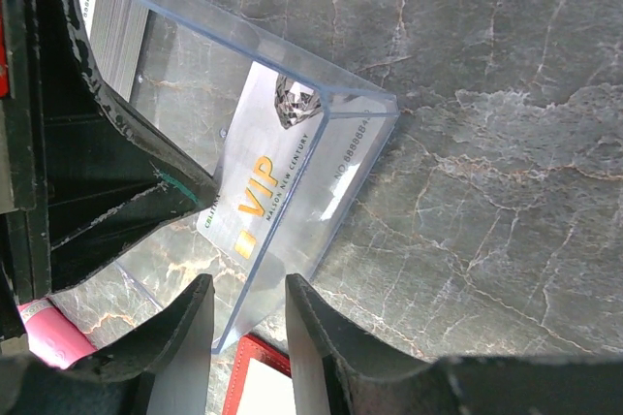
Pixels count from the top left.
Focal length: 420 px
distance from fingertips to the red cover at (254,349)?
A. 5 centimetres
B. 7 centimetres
B. 7 centimetres

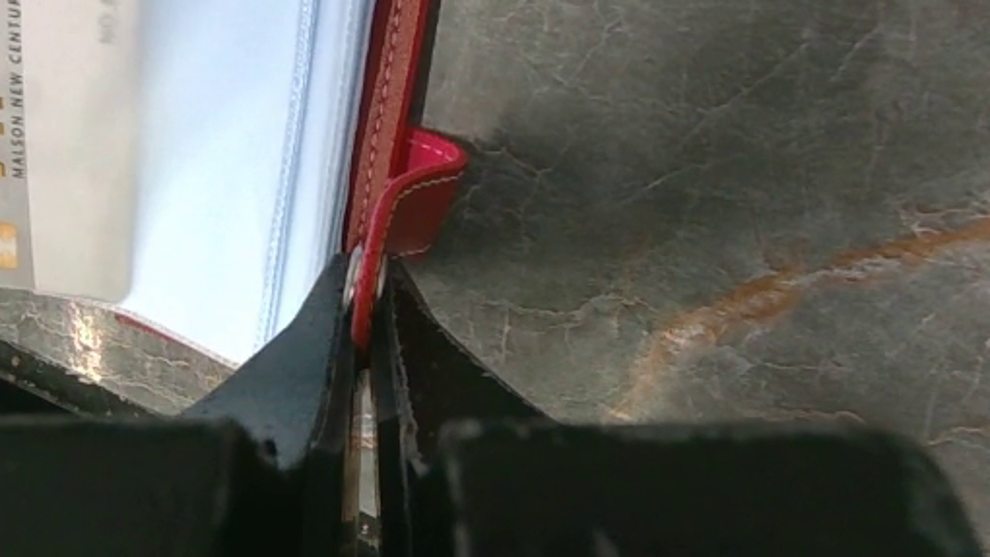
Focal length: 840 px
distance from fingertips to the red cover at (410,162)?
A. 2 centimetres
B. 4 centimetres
A. 2 centimetres

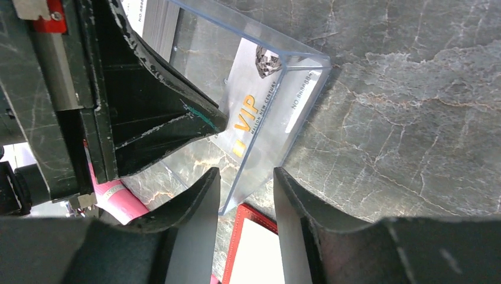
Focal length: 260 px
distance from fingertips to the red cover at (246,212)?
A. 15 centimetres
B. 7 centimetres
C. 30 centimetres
B. 7 centimetres

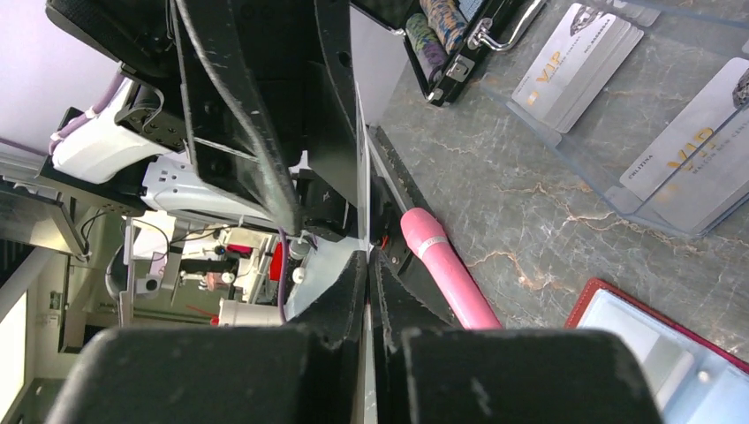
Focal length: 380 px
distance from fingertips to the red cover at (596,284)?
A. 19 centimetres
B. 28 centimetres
A. 19 centimetres

